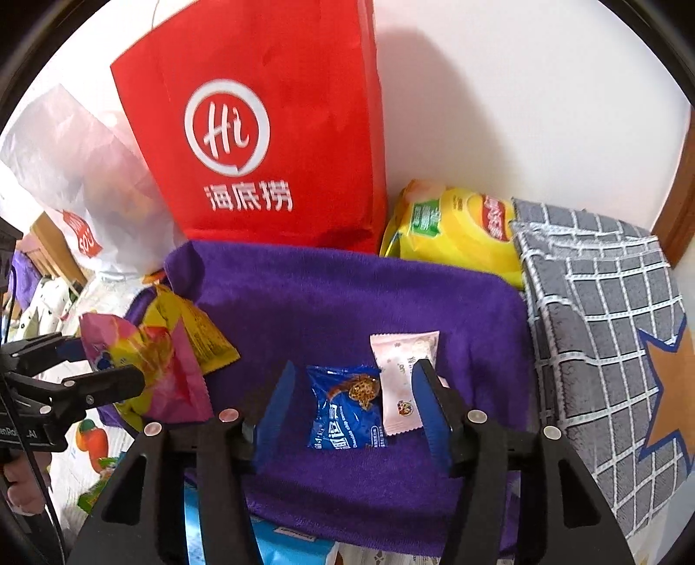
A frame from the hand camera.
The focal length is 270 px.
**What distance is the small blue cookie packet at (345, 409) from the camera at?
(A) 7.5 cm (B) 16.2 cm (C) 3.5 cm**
B

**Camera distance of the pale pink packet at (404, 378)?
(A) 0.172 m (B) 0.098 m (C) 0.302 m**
A

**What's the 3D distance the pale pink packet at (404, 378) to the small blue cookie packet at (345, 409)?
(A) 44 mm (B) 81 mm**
A

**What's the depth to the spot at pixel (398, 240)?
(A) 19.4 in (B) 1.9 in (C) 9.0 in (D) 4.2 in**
C

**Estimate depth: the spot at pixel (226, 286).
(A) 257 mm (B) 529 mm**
A

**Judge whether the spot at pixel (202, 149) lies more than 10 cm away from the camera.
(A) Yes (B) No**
A

